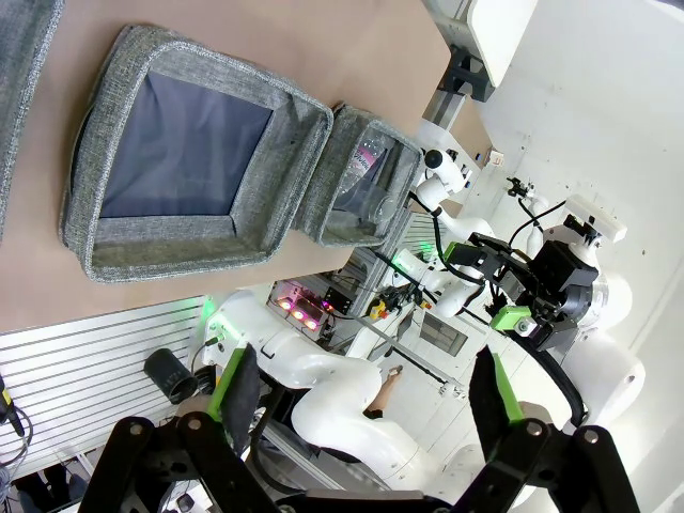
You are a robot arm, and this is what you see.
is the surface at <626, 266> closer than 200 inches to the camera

Yep.

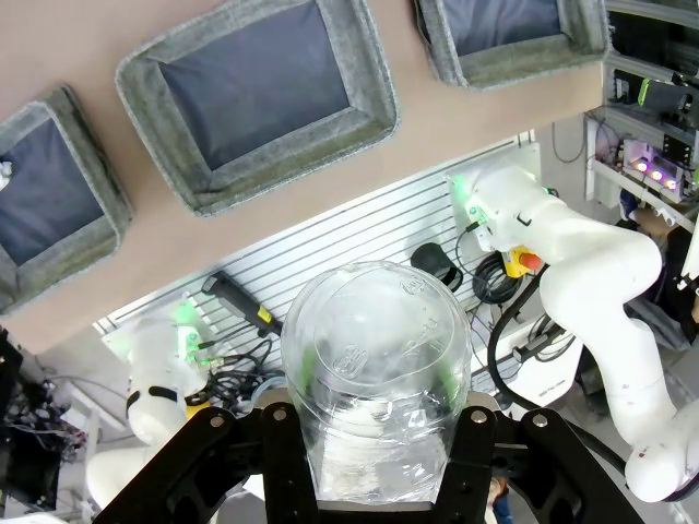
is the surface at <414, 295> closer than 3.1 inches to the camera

Nope.

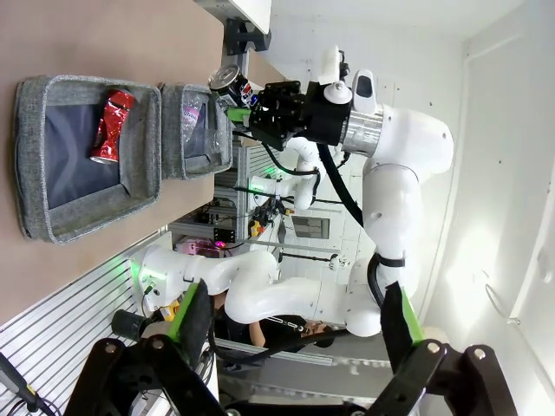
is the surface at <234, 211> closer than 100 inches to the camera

Yep.

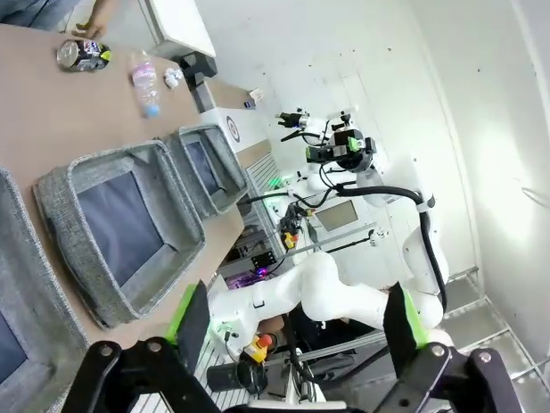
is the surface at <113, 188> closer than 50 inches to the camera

Yep.

